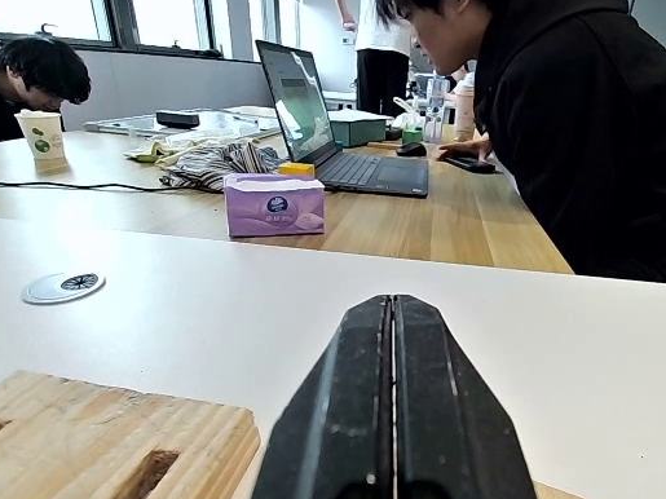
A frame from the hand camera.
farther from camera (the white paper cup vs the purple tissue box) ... The white paper cup.
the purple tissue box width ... 11.9 centimeters.
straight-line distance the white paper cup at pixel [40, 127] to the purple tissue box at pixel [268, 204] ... 66.8 centimeters.
